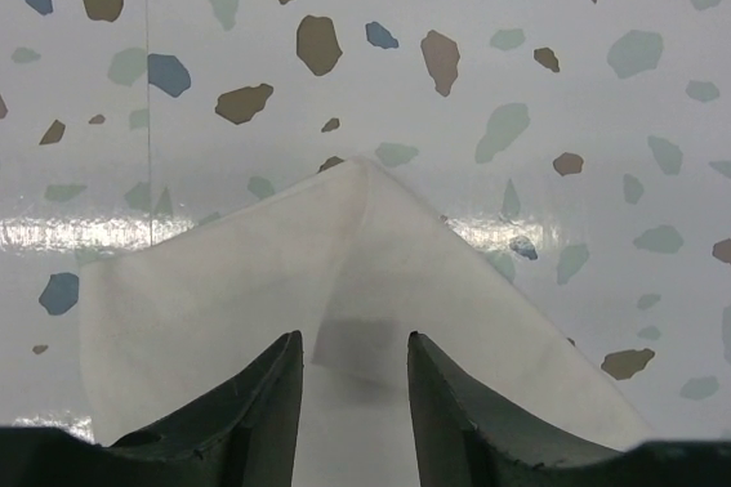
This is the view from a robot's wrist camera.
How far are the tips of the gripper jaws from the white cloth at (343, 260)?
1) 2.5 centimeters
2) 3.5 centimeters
2
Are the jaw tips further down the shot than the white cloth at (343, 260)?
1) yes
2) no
1
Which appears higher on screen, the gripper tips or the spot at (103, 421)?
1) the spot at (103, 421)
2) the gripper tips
2
